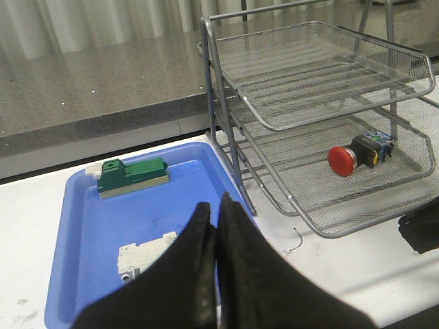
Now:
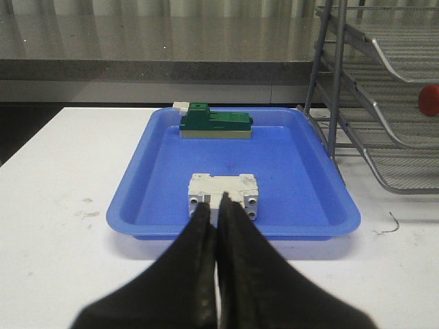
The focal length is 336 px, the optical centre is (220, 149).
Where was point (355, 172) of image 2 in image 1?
[263, 193]
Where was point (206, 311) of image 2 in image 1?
on the gripper
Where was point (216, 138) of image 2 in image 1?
[136, 190]
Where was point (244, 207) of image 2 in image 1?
hidden
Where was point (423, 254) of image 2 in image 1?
[322, 263]
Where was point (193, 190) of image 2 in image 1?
[123, 267]
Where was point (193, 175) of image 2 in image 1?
[120, 249]
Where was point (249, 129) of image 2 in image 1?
[165, 173]
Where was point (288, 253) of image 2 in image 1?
hidden
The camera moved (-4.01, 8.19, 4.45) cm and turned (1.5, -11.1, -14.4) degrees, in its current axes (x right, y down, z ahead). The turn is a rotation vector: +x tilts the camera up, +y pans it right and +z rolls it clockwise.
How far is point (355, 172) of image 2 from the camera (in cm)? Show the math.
In image 1: (263, 193)
Lens distortion: small
Corrected for the turn = (263, 193) rotated by (-1.5, 11.1, 14.4) degrees = (317, 222)
Parallax in y = 222 - 172 = 50 px
Pixels from centre = 222 - 149 = 73 px
Depth = (focal length * move down - pixels from centre * move ahead) / parallax = (336 * 8.19 - 73 * 4.45) / 50 = (2751.84 - 324.85) / 50 = 2426.99 / 50 = 48.5 cm
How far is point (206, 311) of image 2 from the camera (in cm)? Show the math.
In image 1: it moves with the camera, so can't triangulate
Depth by eye: about 6.4 cm
